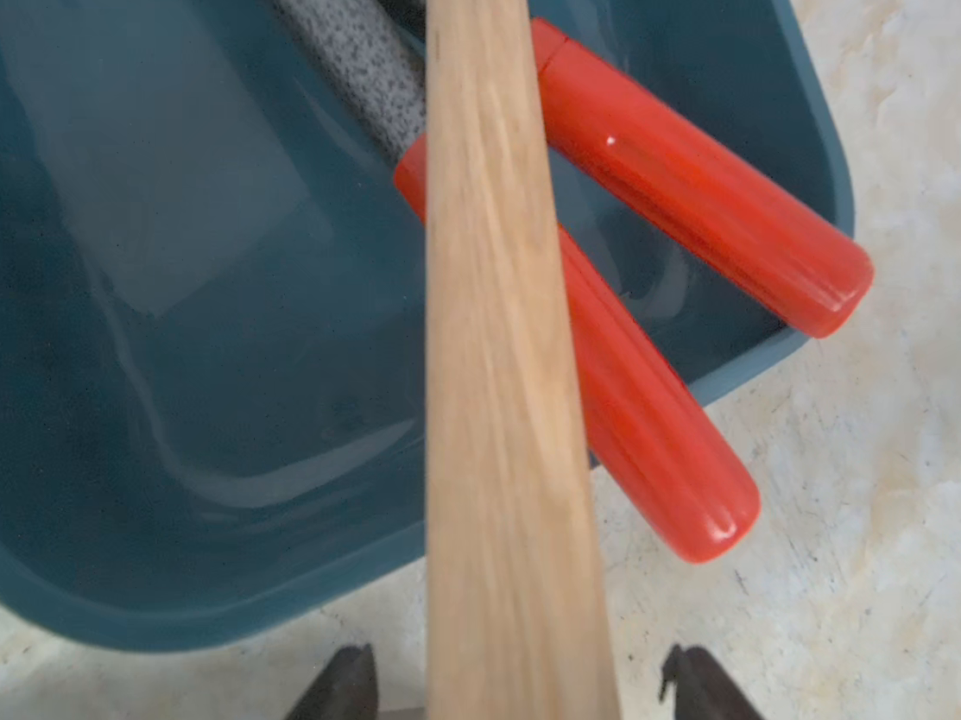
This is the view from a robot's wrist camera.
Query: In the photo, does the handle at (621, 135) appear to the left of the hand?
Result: Nope
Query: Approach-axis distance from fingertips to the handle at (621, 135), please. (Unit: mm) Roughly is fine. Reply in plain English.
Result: The remaining forward travel before the fingers are even with the handle at (621, 135) is 90 mm.
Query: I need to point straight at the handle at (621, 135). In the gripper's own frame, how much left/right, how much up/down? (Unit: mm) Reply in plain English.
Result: The in-plane displacement from the gripper axis to the handle at (621, 135) amounts to 30 mm to the right and 63 mm up.
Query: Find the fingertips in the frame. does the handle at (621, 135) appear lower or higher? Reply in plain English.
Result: In the frame, the handle at (621, 135) appears higher than the fingertips.
